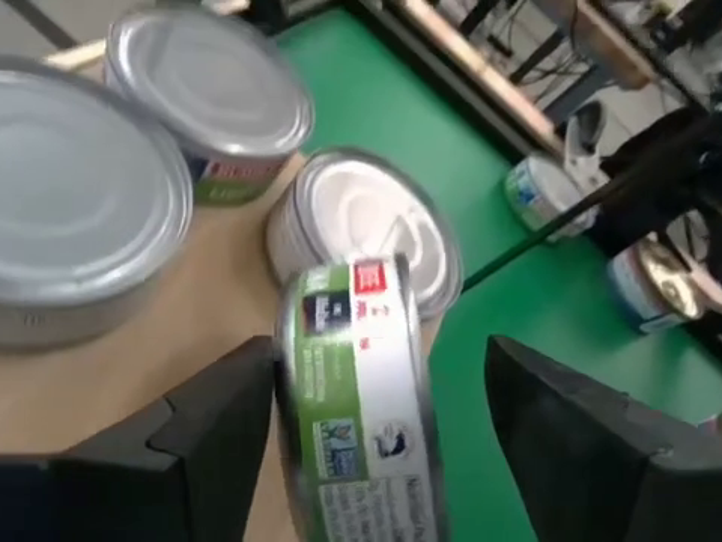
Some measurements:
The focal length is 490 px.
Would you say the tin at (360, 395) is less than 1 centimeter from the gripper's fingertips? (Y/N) N
